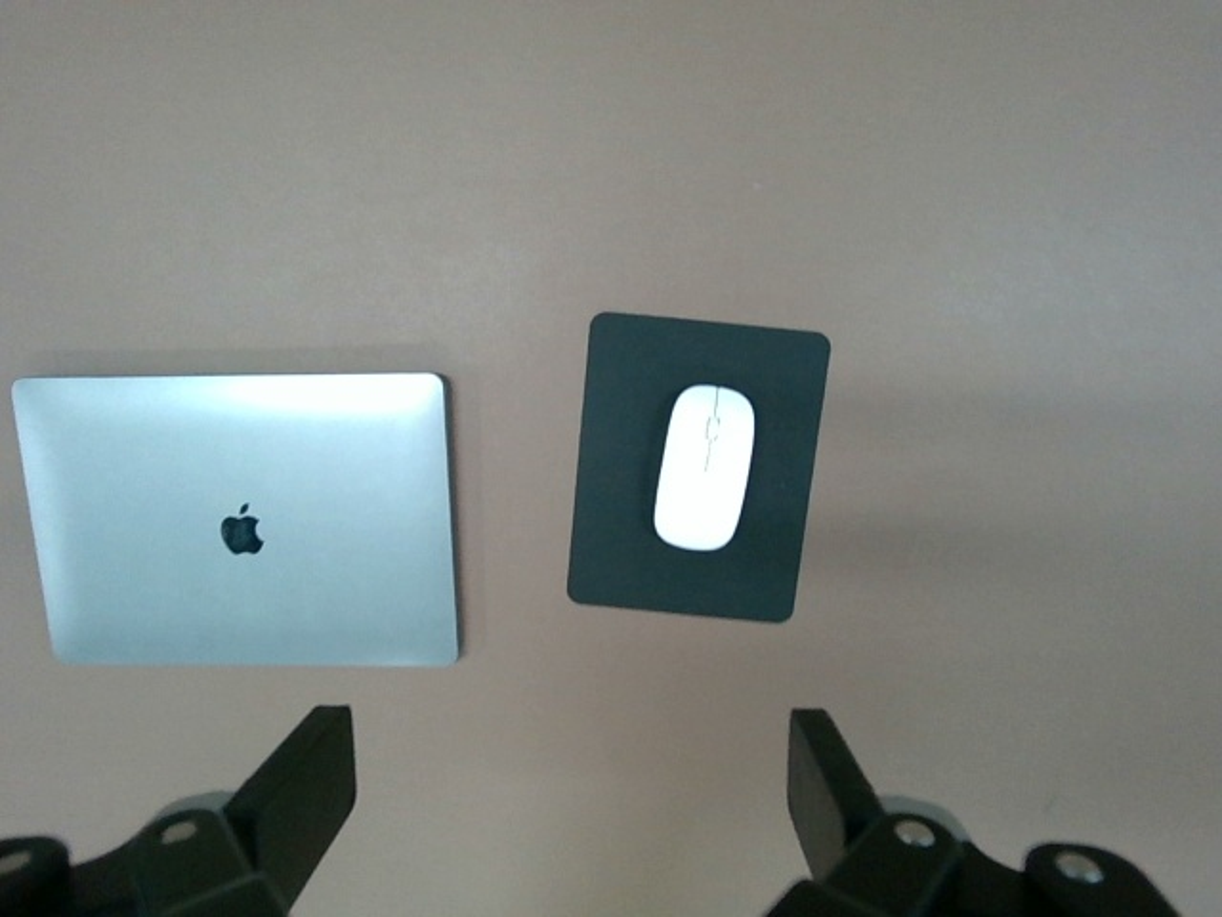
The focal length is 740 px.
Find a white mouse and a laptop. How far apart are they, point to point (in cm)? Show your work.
White mouse: pixel (711, 438), depth ≈ 49.2 cm
Laptop: pixel (226, 520), depth ≈ 52.5 cm
Difference across the image ≈ 34.6 cm
Depth difference = 52.5 - 49.2 = 3.3 cm
Total distance = √(difference across the image² + depth difference²) = √(34.6² + 3.3²) = 34.8 cm
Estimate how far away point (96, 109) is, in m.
0.486
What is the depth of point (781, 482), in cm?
52.0
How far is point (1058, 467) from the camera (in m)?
0.516
